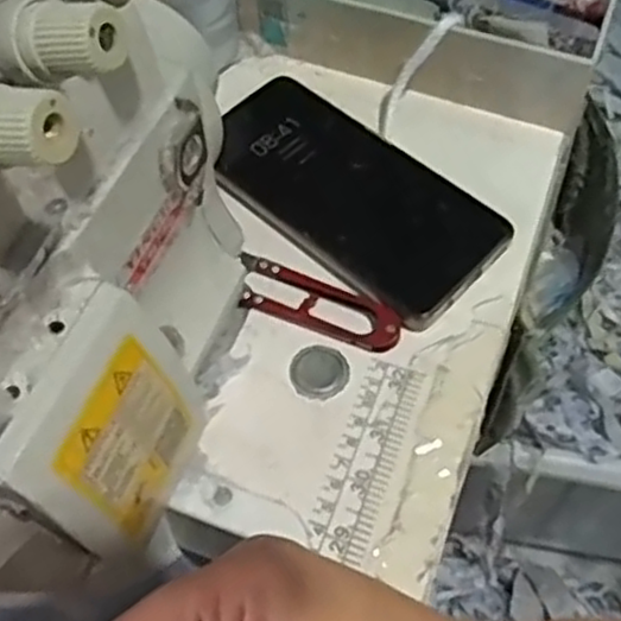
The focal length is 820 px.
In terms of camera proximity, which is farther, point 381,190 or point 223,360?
point 381,190

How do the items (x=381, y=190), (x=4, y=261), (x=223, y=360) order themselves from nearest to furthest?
1. (x=4, y=261)
2. (x=223, y=360)
3. (x=381, y=190)

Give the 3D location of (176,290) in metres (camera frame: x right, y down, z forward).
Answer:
(-0.057, -0.009, 0.349)

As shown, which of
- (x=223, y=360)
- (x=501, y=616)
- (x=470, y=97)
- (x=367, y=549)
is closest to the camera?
(x=367, y=549)

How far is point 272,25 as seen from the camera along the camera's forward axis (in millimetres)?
475

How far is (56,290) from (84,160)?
42 millimetres

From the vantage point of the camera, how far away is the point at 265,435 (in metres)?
0.360

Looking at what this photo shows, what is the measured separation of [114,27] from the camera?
199mm

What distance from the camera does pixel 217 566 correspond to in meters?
0.228

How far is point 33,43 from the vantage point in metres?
0.199

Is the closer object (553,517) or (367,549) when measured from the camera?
(367,549)

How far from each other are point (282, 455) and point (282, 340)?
0.185ft

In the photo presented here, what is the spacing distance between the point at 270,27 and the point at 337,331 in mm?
204

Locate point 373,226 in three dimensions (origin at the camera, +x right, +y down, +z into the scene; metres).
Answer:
(0.032, -0.043, 0.408)

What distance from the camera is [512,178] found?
0.435m

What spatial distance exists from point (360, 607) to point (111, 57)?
0.507 ft

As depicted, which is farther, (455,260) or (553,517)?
(553,517)

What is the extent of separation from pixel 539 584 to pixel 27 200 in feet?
3.181

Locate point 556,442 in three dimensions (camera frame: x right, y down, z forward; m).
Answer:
(0.242, 0.129, 0.812)

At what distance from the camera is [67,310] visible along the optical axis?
26.7 cm

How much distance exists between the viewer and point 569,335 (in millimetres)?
870

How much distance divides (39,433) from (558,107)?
1.071 ft

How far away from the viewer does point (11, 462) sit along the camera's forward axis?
0.241 metres
